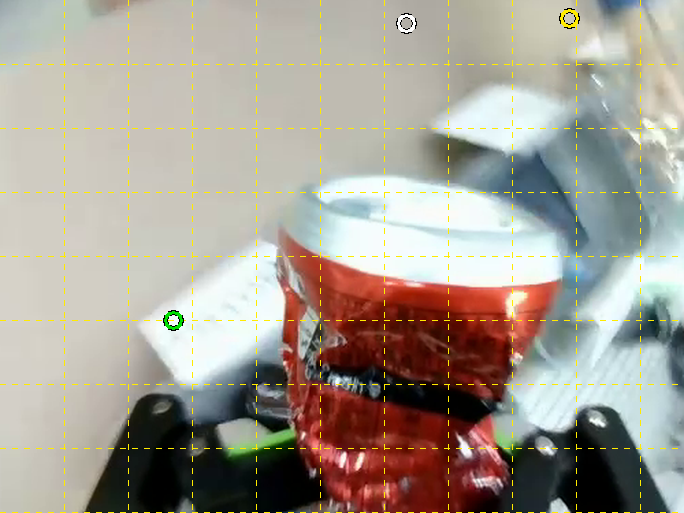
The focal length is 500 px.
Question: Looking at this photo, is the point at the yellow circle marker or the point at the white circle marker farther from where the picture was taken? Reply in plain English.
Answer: Probably the point at the yellow circle marker.

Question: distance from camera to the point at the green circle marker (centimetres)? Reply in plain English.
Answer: Estimated at 38.2 cm.

